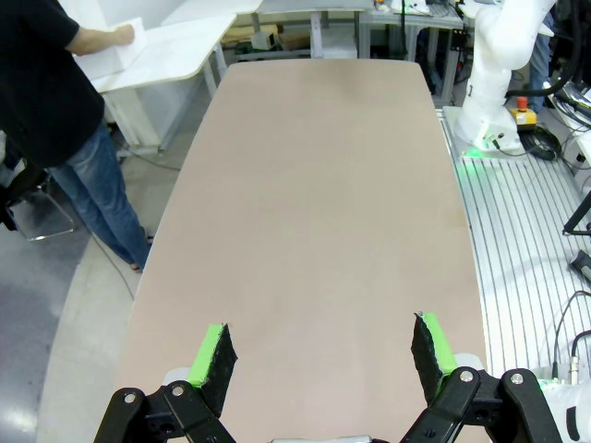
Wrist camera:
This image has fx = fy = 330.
Give the range difference of the spot at pixel (401, 116) relative to the spot at pixel (427, 182).
[a] 65.4 centimetres
[b] 21.9 centimetres
[c] 12.7 centimetres
[d] 37.8 centimetres
c
quick check: the basket at (130, 51) or the spot at pixel (458, 285) closer to cam?
[a] the basket at (130, 51)
[b] the spot at pixel (458, 285)
b
Estimate how far from the lens the spot at pixel (380, 214) is.
[a] 108.9 centimetres
[b] 61.2 centimetres
b
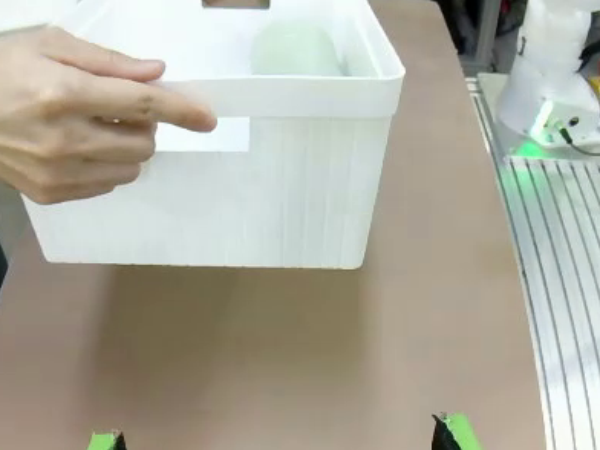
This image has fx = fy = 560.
Give the range difference of the spot at pixel (144, 19) relative to the basket at (222, 189).
[a] 18.6 centimetres
[b] 73.4 centimetres
[c] 145.9 centimetres
[d] 37.0 centimetres
a
quick check: the spot at pixel (522, 78) or the spot at pixel (279, 17) closer to cam?
[a] the spot at pixel (279, 17)
[b] the spot at pixel (522, 78)
a
Estimate how far from the lens the spot at pixel (115, 71) is.
[a] 13.3 centimetres
[b] 25.8 centimetres
b
